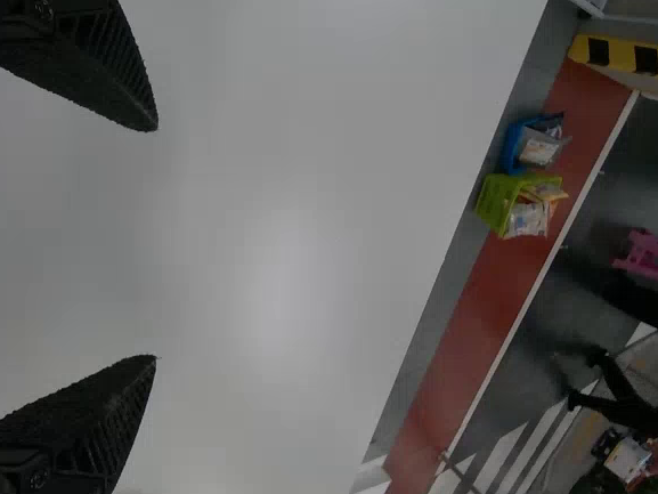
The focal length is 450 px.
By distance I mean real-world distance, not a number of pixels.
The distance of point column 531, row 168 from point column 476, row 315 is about 1.01 metres.
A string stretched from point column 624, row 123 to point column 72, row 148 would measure 3.07 metres.
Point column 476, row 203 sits 2.05 metres from the camera.
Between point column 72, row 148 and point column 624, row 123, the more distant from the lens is point column 624, row 123.
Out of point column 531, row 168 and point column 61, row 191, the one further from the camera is point column 531, row 168.
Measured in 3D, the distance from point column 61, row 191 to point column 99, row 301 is 0.08 metres.
